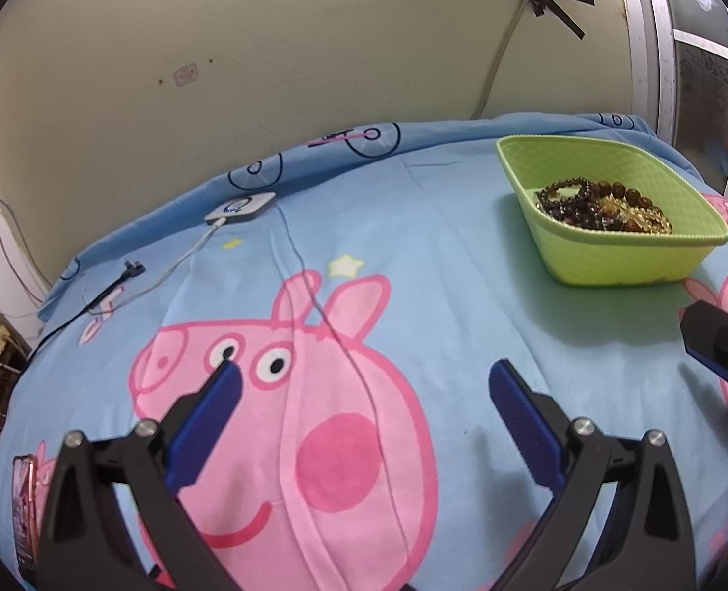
pixel column 161, row 77 z distance from camera = 25.2 cm
camera depth of pixel column 493, row 486 = 9.9 cm
pixel column 136, row 93 depth (from camera) = 25.2 cm
viewer distance to pixel column 160, row 333 = 21.9 cm
pixel column 479, row 461 z distance from camera = 10.9 cm
